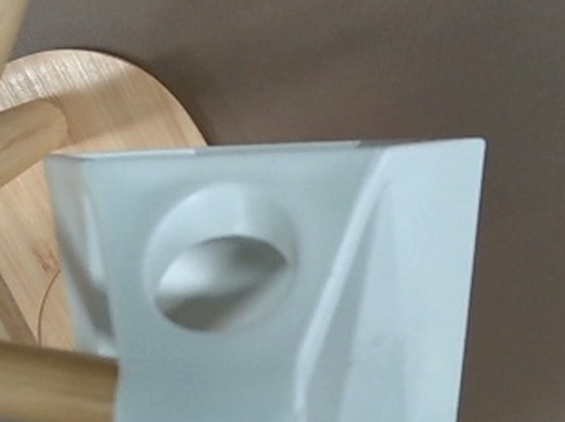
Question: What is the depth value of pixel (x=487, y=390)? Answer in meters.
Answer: 0.408 m.

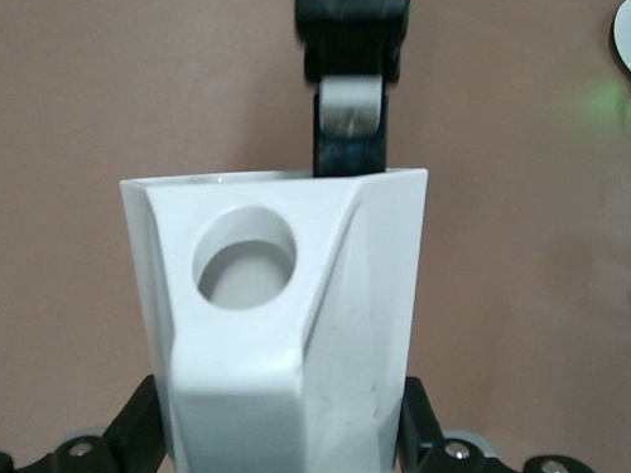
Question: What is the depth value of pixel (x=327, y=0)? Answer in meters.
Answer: 0.176 m.

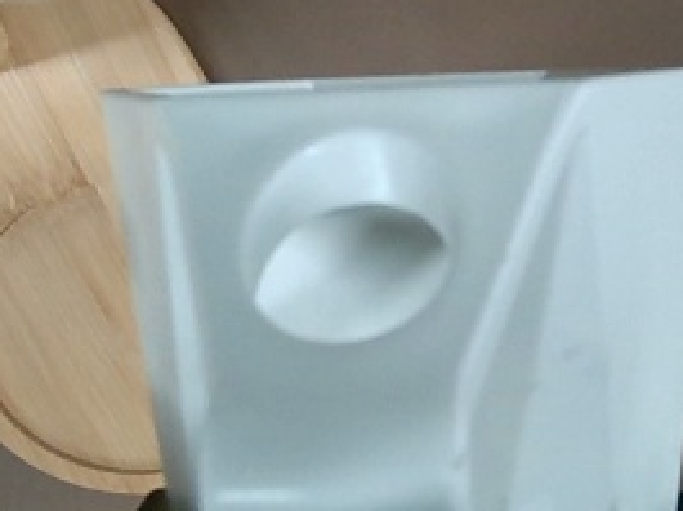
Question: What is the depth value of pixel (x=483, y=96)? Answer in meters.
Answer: 0.108 m.

